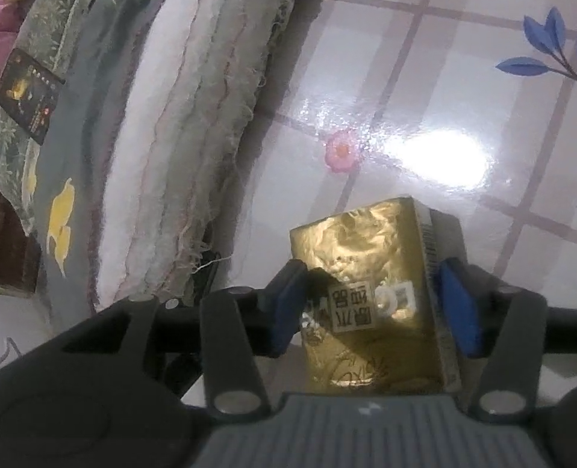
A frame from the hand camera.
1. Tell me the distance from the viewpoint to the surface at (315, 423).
~2.3 in
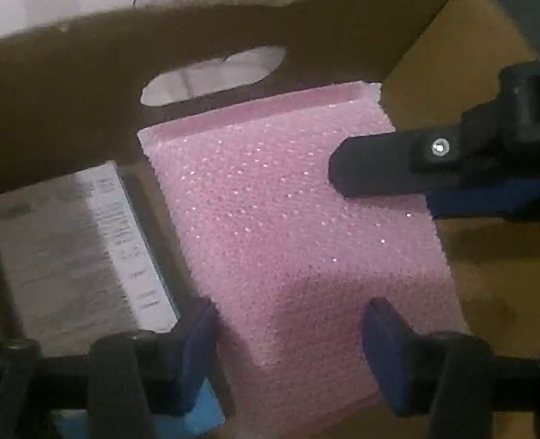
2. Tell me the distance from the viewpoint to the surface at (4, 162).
~8.7 in
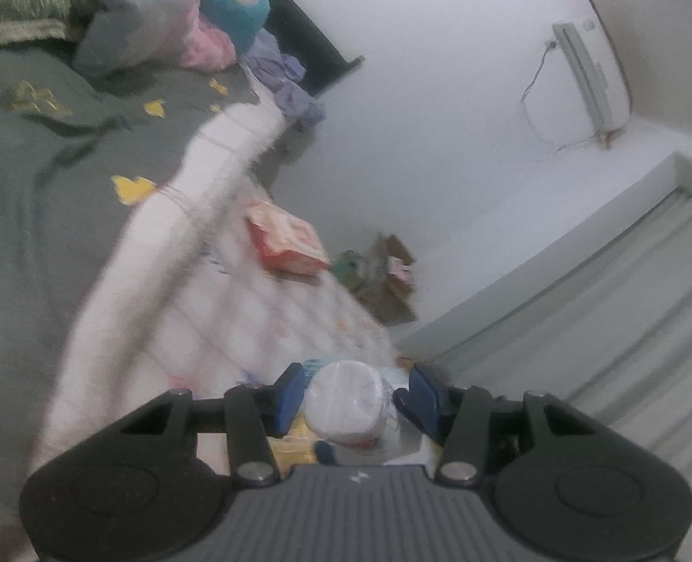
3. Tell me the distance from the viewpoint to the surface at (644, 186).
~58.6 in
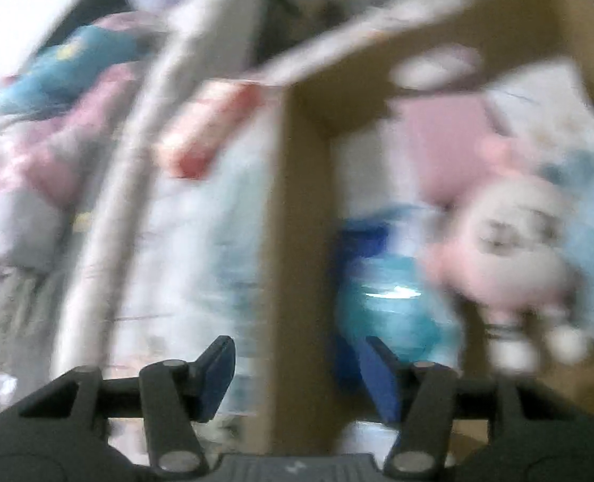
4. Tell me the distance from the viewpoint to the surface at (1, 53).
~78.6 in
